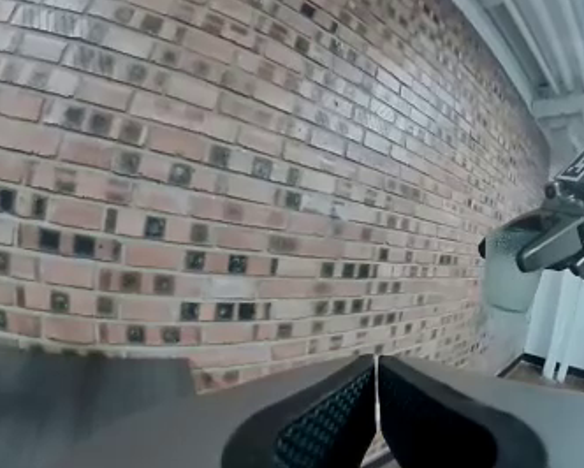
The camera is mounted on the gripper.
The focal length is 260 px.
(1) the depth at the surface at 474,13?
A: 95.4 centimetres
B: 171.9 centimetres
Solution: A: 95.4 centimetres
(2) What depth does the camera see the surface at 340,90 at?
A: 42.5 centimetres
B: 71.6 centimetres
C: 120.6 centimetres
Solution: B: 71.6 centimetres
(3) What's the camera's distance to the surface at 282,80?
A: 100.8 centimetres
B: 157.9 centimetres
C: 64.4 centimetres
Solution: C: 64.4 centimetres
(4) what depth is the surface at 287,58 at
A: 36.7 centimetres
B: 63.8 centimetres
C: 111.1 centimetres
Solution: B: 63.8 centimetres
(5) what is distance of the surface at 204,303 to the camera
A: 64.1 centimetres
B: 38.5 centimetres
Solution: A: 64.1 centimetres
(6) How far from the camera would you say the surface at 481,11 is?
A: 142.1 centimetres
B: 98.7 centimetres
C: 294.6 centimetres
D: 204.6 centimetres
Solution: B: 98.7 centimetres
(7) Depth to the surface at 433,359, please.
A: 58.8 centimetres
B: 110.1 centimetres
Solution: B: 110.1 centimetres
